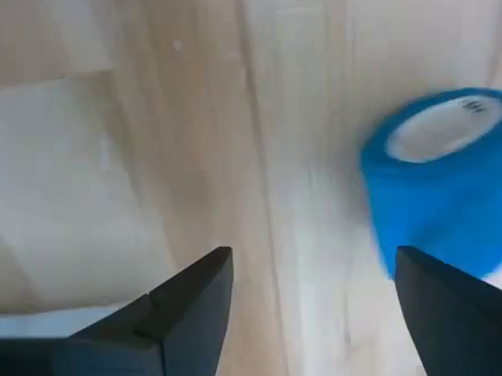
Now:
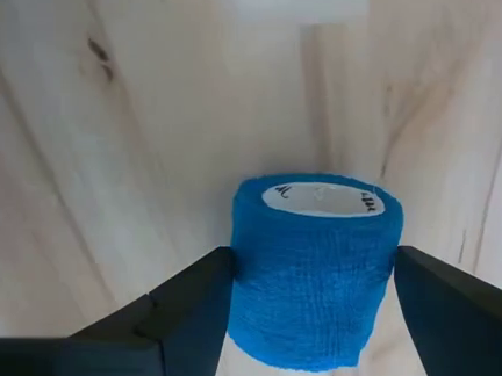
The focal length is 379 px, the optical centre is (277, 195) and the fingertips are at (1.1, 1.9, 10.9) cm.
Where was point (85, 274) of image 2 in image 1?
[254, 189]
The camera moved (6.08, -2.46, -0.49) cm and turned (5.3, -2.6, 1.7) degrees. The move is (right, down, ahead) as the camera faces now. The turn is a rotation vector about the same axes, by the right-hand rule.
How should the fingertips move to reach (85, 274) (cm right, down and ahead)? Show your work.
Match in image 1: (254, 189)
Lens distortion: small
Without the rotation = (254, 189) rotated by (-5.3, 2.6, -1.7) degrees = (272, 225)
Parallax in x = 272 - 85 = 187 px
Pixels from centre = 272 - 277 = -5 px
Depth = (focal length · move right - pixels from centre · move ahead) / parallax = (379 · 6.08 - (-5) · (-0.49)) / 187 = (2304.32 - 2.45) / 187 = 2301.87 / 187 = 12.3 cm
Right of the camera = (x - centre x) · depth / focal length = (85 - 277) · 12.3 / 379 = -6.2 cm
Down from the camera = (y - centre y) · depth / focal length = (274 - 195) · 12.3 / 379 = 2.6 cm
From the fingertips = (right, down, depth) - fingertips = (-6.2, 2.6, 12.3) - (1.1, 1.9, 10.9) = (-7.3, 0.7, 1.4) cm
Between the fingers? no
